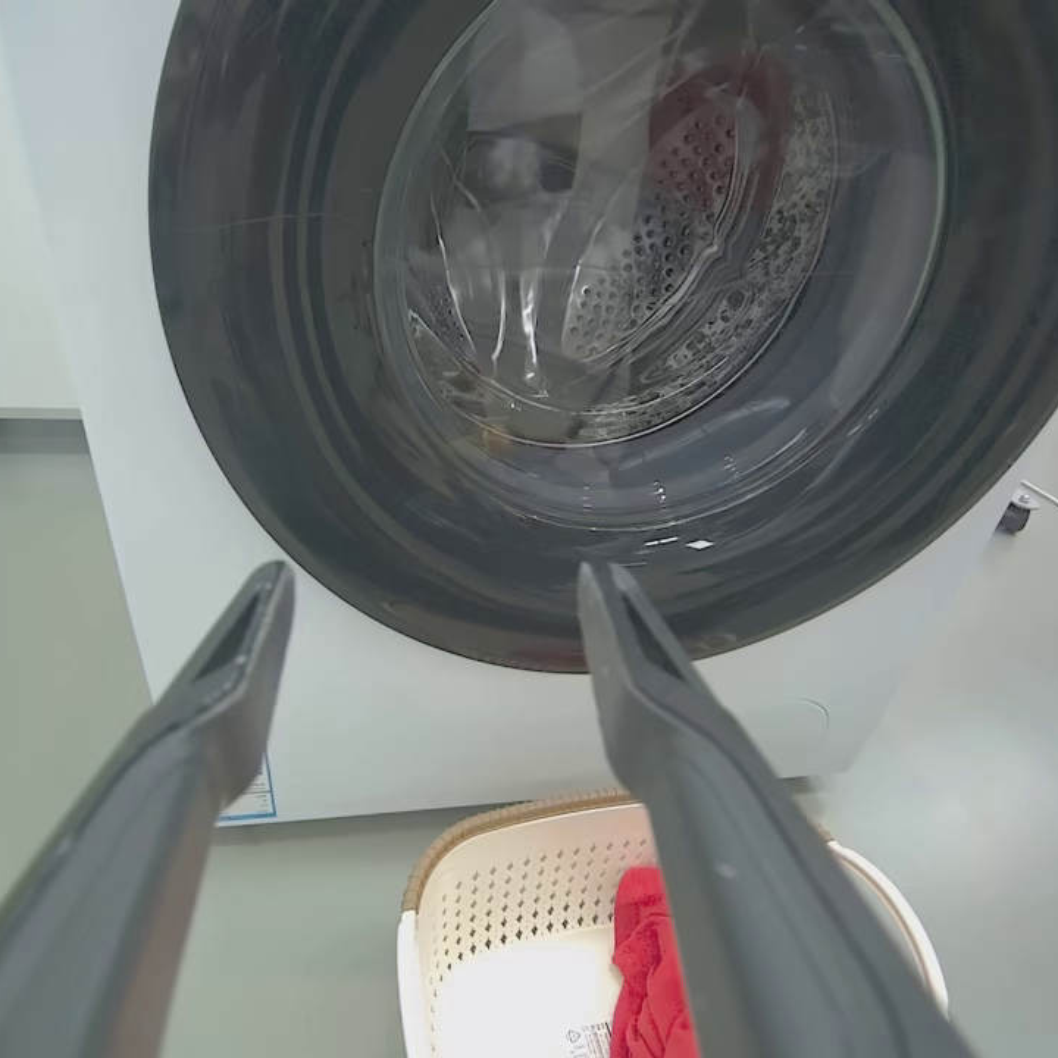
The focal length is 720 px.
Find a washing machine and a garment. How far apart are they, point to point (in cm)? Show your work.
Washing machine: at (557, 281), depth ≈ 41.6 cm
Garment: at (648, 1011), depth ≈ 45.5 cm
Offset across the image ≈ 45.7 cm
Depth offset = 45.5 - 41.6 = 3.9 cm
Total distance = sqrt(offset across the image^2 + depth offset^2) = sqrt(45.7^2 + 3.9^2) = 45.9 cm
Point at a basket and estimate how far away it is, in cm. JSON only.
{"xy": [506, 923], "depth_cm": 54.4}
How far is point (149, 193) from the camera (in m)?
0.318
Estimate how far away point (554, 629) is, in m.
0.480
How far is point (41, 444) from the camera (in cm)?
104.4
